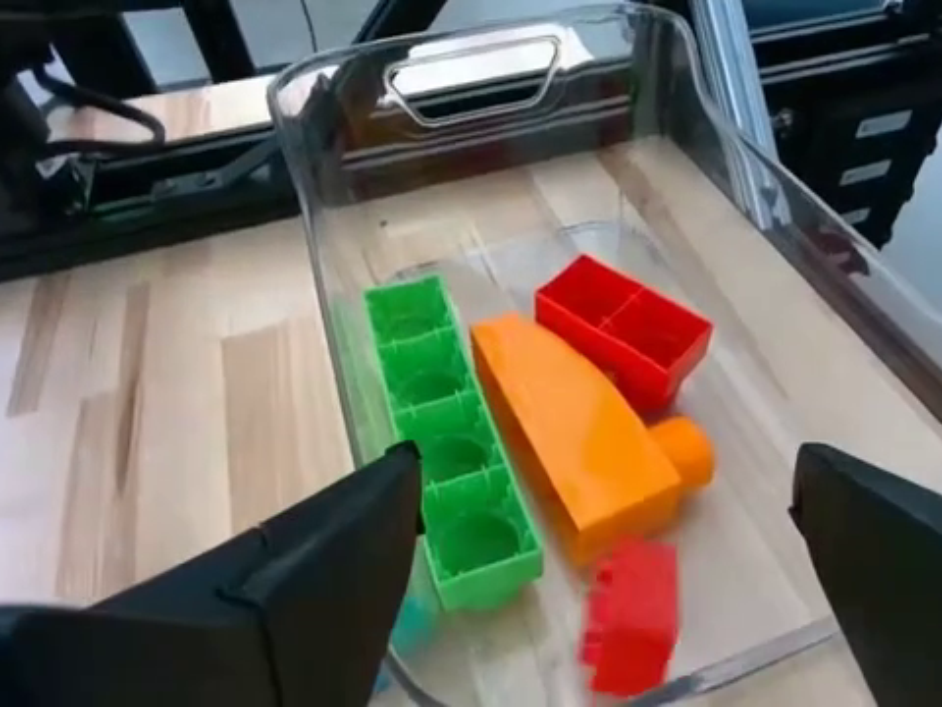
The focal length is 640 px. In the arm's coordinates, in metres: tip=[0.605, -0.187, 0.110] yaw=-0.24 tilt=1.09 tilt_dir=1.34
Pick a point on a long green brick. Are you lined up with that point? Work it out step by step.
Long green brick: pixel (436, 442)
Going straight down, the gripper lands at: (599, 645)
Error right in the picture ≈ -0.052 m
Error up in the picture ≈ 0.061 m
Picture right, in the arm's axes = (cos(yaw), sin(yaw)) = (cos(-0.24), sin(-0.24)) = (0.971, -0.238)
Picture up, in the arm's axes = (-sin(yaw), cos(yaw)) = (0.238, 0.971)
Move = error right × picture right + error up × picture up = -0.052 × (0.971, -0.238) + 0.061 × (0.238, 0.971) = (-0.036, 0.072) m
New position = tip + move = (0.605, -0.187) + (-0.036, 0.072) = (0.569, -0.115) m
Length of the move = √((-0.036)² + 0.072²) = 0.080 m
Lined up (within 0.02 m)? 0.080 ≥ 0.02, so no
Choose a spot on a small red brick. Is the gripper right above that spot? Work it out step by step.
Small red brick: pixel (628, 613)
Going straight down, the gripper lands at: (599, 645)
Error right in the picture ≈ 0.008 m
Error up in the picture ≈ 0.006 m
Picture right, in the arm's axes = (cos(yaw), sin(yaw)) = (cos(-0.24), sin(-0.24)) = (0.971, -0.238)
Picture up, in the arm's axes = (-sin(yaw), cos(yaw)) = (0.238, 0.971)
Move = error right × picture right + error up × picture up = 0.008 × (0.971, -0.238) + 0.006 × (0.238, 0.971) = (0.009, 0.004) m
New position = tip + move = (0.605, -0.187) + (0.009, 0.004) = (0.614, -0.183) m
Length of the move = √(0.009² + 0.004²) = 0.010 m
Lined up (within 0.02 m)? 0.010 < 0.02, so yes
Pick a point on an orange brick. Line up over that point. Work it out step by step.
Orange brick: pixel (574, 429)
Going straight down, the gripper lands at: (599, 645)
Error right in the picture ≈ -0.006 m
Error up in the picture ≈ 0.066 m
Picture right, in the arm's axes = (cos(yaw), sin(yaw)) = (cos(-0.24), sin(-0.24)) = (0.971, -0.238)
Picture up, in the arm's axes = (-sin(yaw), cos(yaw)) = (0.238, 0.971)
Move = error right × picture right + error up × picture up = -0.006 × (0.971, -0.238) + 0.066 × (0.238, 0.971) = (0.010, 0.066) m
New position = tip + move = (0.605, -0.187) + (0.010, 0.066) = (0.615, -0.121) m
Length of the move = √(0.010² + 0.066²) = 0.067 m
Lined up before the move (within 0.02 m)? 0.067 ≥ 0.02, so no
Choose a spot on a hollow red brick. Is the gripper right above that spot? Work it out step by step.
Hollow red brick: pixel (625, 330)
Going straight down, the gripper lands at: (599, 645)
Error right in the picture ≈ 0.013 m
Error up in the picture ≈ 0.110 m
Picture right, in the arm's axes = (cos(yaw), sin(yaw)) = (cos(-0.24), sin(-0.24)) = (0.971, -0.238)
Picture up, in the arm's axes = (-sin(yaw), cos(yaw)) = (0.238, 0.971)
Move = error right × picture right + error up × picture up = 0.013 × (0.971, -0.238) + 0.110 × (0.238, 0.971) = (0.039, 0.104) m
New position = tip + move = (0.605, -0.187) + (0.039, 0.104) = (0.644, -0.083) m
Length of the move = √(0.039² + 0.104²) = 0.111 m
Lined up (within 0.02 m)? 0.111 ≥ 0.02, so no
